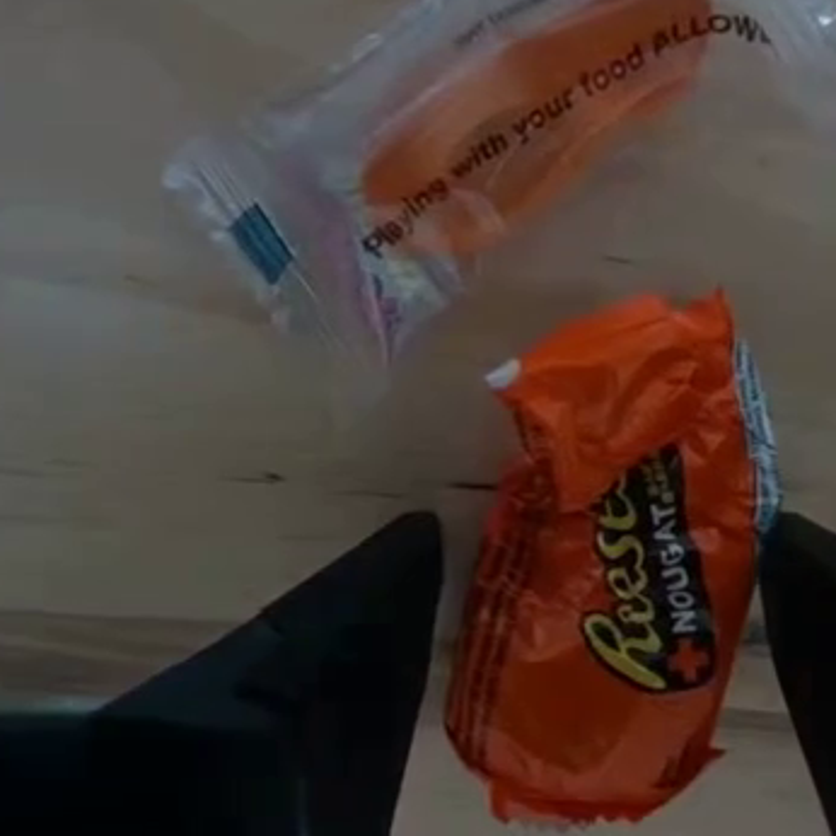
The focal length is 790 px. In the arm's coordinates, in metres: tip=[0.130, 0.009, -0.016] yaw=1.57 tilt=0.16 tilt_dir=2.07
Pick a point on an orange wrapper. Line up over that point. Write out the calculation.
Orange wrapper: pixel (639, 496)
Going straight down, the gripper lands at: (590, 538)
Offset right in the picture ≈ 0.002 m
Offset up in the picture ≈ 0.012 m
Picture right, in the arm's axes = (cos(yaw), sin(yaw)) = (cos(1.57), sin(1.57)) = (0.001, 1.000)
Picture up, in the arm's axes = (-sin(yaw), cos(yaw)) = (-1.000, 0.001)
Move = offset right × picture right + offset up × picture up = 0.002 × (0.001, 1.000) + 0.012 × (-1.000, 0.001) = (-0.012, 0.002) m
Goal = tip + move = (0.130, 0.009) + (-0.012, 0.002) = (0.118, 0.011) m
Distance to move = √((-0.012)² + 0.002²) = 0.012 m
Lined up before moving (within 0.02 m)? 0.012 < 0.02, so yes
